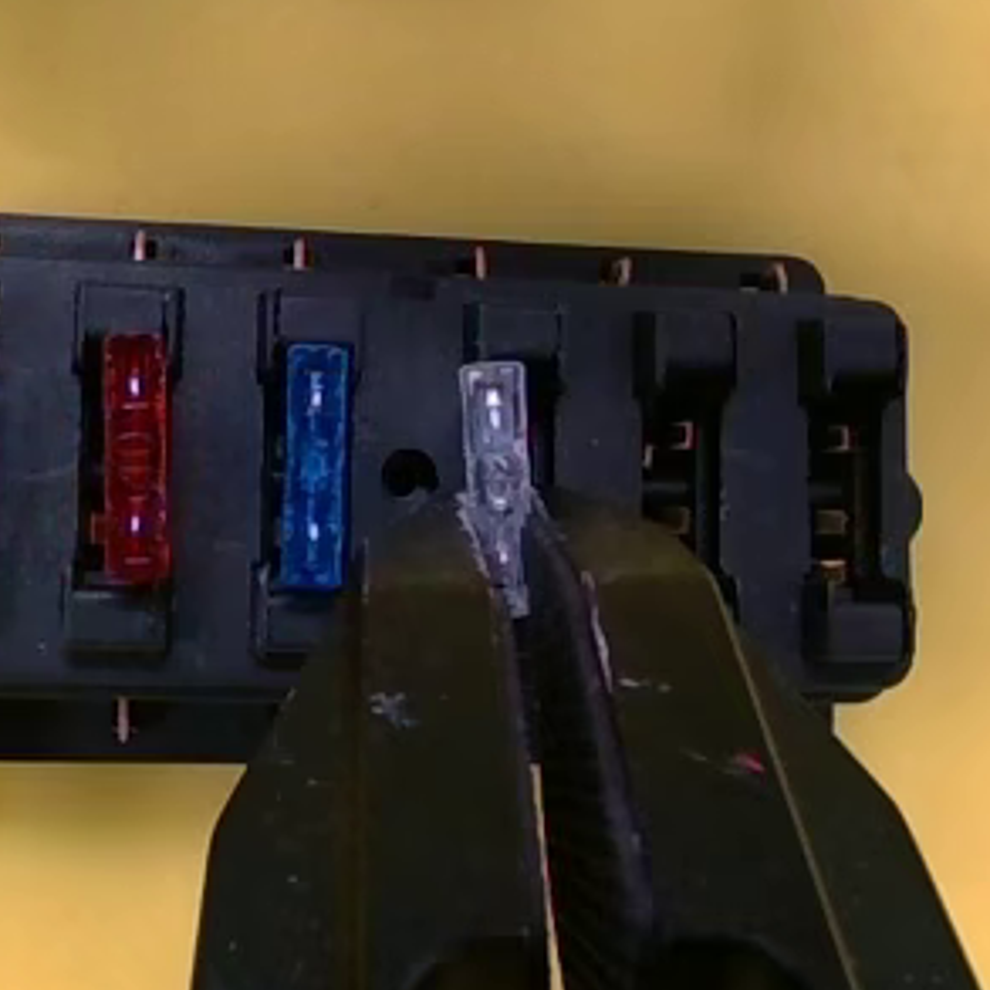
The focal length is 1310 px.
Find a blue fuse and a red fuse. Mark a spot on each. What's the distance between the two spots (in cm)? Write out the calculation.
Blue fuse: pixel (309, 464), depth ≈ 10.6 cm
Red fuse: pixel (133, 457), depth ≈ 10.4 cm
Difference in the image plane ≈ 1.4 cm
Depth difference = 10.6 - 10.4 = 0.2 cm
Total distance = √(difference in the image plane² + depth difference²) = √(1.4² + 0.2²) = 1.4 cm
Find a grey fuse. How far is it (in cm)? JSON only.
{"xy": [488, 457], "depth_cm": 10.7}
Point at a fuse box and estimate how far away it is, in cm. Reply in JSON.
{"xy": [373, 501], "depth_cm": 10.8}
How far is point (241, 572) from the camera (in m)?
0.107
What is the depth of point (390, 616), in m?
0.077
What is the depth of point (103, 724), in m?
0.115
